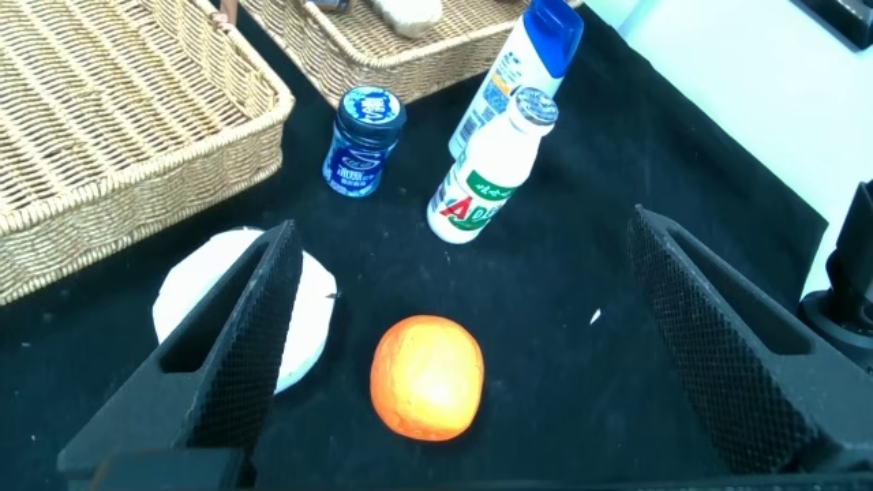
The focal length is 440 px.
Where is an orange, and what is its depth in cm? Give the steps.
Position in the image: (430, 378)
Opposite edges: (418, 440), (435, 317)
Apparent size = sqrt((435 - 418)^2 + (440 - 317)^2) = 124 px
Actual size: about 7.2 cm
Depth = focal length * actual size / apparent size = 440 * 7.2 / 124 = 25.5 cm
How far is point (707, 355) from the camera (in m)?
0.097
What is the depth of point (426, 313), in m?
0.342
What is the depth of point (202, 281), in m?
0.268
